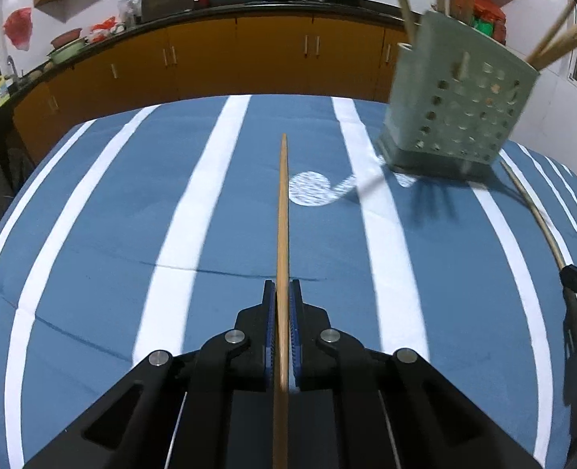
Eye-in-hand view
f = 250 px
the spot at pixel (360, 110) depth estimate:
267 mm
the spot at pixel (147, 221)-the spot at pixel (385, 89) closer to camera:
The spot at pixel (147, 221)
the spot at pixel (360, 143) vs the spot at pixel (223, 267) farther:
The spot at pixel (360, 143)
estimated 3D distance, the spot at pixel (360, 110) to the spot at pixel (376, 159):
103 mm
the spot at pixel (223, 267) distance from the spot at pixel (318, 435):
105 mm
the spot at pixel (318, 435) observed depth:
86 mm
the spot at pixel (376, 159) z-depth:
207 mm
